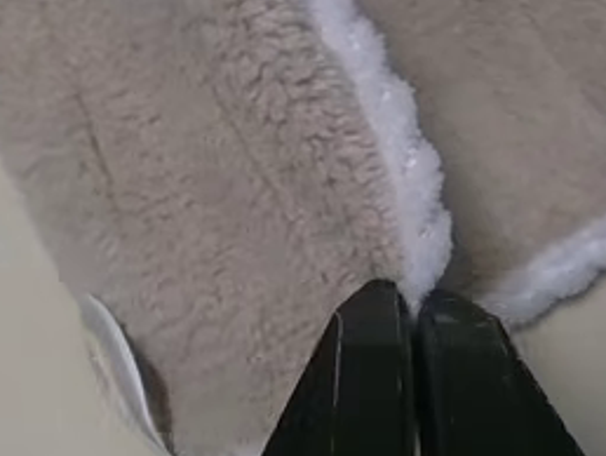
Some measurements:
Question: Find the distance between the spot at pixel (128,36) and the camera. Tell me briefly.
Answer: From the lens, the spot at pixel (128,36) is about 16.9 centimetres away.

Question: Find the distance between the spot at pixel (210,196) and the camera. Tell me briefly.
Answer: From the lens, the spot at pixel (210,196) is about 16.2 centimetres away.

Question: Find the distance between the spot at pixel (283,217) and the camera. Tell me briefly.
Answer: From the lens, the spot at pixel (283,217) is about 15.6 centimetres away.

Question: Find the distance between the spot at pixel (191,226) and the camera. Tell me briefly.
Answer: From the lens, the spot at pixel (191,226) is about 16.2 centimetres away.

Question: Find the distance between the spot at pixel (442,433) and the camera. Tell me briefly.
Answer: From the lens, the spot at pixel (442,433) is about 9.3 centimetres away.

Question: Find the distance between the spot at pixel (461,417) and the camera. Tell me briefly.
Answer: From the lens, the spot at pixel (461,417) is about 9.6 centimetres away.

